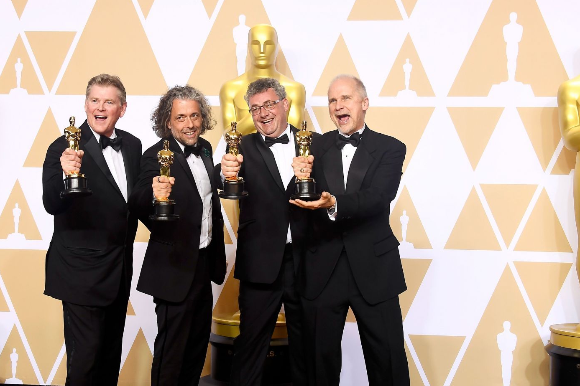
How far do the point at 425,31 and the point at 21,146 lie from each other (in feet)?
9.70

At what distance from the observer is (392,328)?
121 inches

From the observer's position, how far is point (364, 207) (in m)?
2.99

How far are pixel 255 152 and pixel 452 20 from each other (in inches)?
83.6

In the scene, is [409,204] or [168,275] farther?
[409,204]

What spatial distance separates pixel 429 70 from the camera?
188 inches

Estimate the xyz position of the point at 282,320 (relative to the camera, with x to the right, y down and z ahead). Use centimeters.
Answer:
(-5, 77, 416)

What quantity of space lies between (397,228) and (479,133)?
2.75ft

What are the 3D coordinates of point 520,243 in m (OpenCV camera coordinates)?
(1.54, 0.34, 4.68)

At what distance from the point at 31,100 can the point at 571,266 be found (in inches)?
154

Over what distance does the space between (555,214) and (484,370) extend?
1144 millimetres

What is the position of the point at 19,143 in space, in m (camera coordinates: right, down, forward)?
(-1.95, -0.36, 4.95)

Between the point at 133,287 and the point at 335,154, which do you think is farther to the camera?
the point at 133,287

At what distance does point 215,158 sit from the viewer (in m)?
4.80

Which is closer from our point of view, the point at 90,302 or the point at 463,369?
the point at 90,302

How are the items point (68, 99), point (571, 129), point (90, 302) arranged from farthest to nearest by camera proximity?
point (68, 99) > point (571, 129) > point (90, 302)

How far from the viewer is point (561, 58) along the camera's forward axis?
4.69m

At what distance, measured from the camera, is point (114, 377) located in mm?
3318

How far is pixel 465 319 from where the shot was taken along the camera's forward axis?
15.4ft

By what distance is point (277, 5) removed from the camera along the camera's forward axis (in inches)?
192

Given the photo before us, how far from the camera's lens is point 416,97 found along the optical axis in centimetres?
478

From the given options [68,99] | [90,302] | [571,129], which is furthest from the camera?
[68,99]

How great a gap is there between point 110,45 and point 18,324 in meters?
2.12
